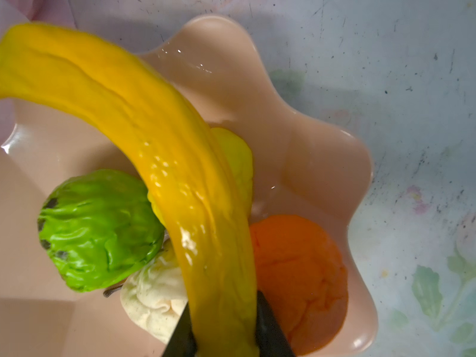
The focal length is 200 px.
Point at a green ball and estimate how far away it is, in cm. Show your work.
Pixel: (101, 229)
Endpoints: (70, 178), (129, 274)
Apparent size = √((129 − 70)² + (274 − 178)²) = 113 px
True size ≈ 6.0 cm
Depth = focal length × true size / apparent size = 200 × 6.0 / 113 = 10.6 cm
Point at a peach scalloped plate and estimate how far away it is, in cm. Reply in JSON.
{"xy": [313, 164], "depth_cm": 12.7}
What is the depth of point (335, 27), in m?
0.167
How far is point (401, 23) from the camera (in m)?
0.169
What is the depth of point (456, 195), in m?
0.184
